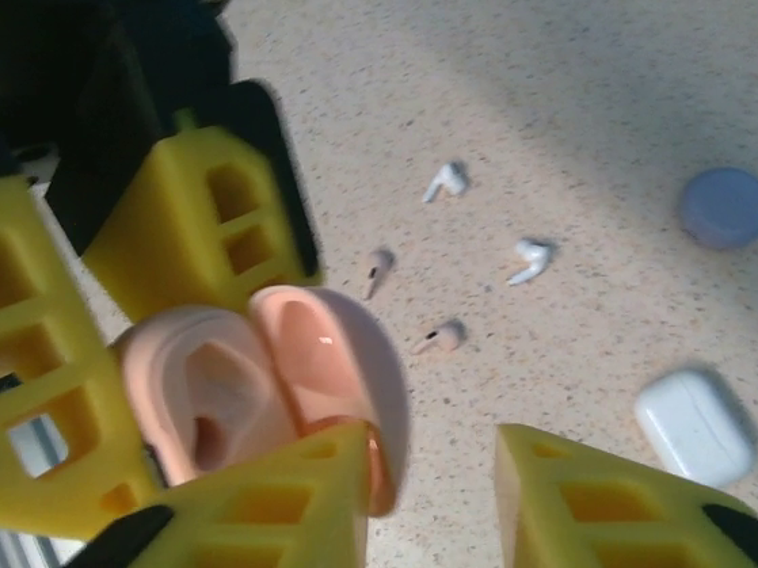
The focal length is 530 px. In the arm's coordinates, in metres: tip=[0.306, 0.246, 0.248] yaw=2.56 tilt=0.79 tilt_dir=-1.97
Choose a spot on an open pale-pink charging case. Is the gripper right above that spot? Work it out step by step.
Open pale-pink charging case: at (206, 397)
Where the gripper would land: (507, 430)
Offset right in the image ~ -0.033 m
Offset up in the image ~ 0.008 m
Image right, in the arm's axes = (cos(yaw), sin(yaw)) = (cos(2.56), sin(2.56)) = (-0.836, 0.549)
Image up, in the arm's axes = (-sin(yaw), cos(yaw)) = (-0.549, -0.836)
Move = offset right * image right + offset up * image up = -0.033 * (-0.836, 0.549) + 0.008 * (-0.549, -0.836) = (0.023, -0.025) m
Target = tip + move = (0.306, 0.246) + (0.023, -0.025) = (0.329, 0.221) m
Distance to move = sqrt(0.023**2 + (-0.025)**2) = 0.034 m
Lined up (within 0.02 m)? 0.034 >= 0.02, so no
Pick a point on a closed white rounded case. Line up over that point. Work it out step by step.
Closed white rounded case: at (694, 424)
Where the gripper would land: (507, 430)
Offset right in the image ~ 0.099 m
Offset up in the image ~ 0.002 m
Image right, in the arm's axes = (cos(yaw), sin(yaw)) = (cos(2.56), sin(2.56)) = (-0.836, 0.549)
Image up, in the arm's axes = (-sin(yaw), cos(yaw)) = (-0.549, -0.836)
Move = offset right * image right + offset up * image up = 0.099 * (-0.836, 0.549) + 0.002 * (-0.549, -0.836) = (-0.084, 0.053) m
Target = tip + move = (0.306, 0.246) + (-0.084, 0.053) = (0.222, 0.299) m
Distance to move = sqrt((-0.084)**2 + 0.053**2) = 0.099 m
Lined up before the move (within 0.02 m)? 0.099 >= 0.02, so no
